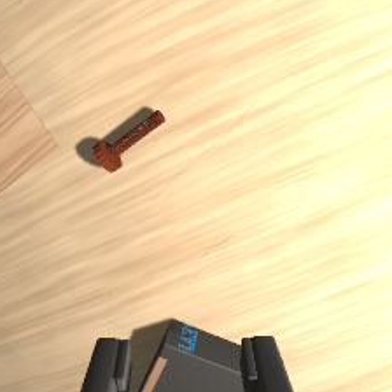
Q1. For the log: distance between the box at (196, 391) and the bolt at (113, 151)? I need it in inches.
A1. 6.3 in

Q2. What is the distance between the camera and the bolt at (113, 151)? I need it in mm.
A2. 254 mm

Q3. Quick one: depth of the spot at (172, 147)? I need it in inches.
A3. 10.3 in

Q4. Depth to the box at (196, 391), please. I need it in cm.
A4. 28.1 cm

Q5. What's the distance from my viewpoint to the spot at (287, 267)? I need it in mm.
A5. 277 mm

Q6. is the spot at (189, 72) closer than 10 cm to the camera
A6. No

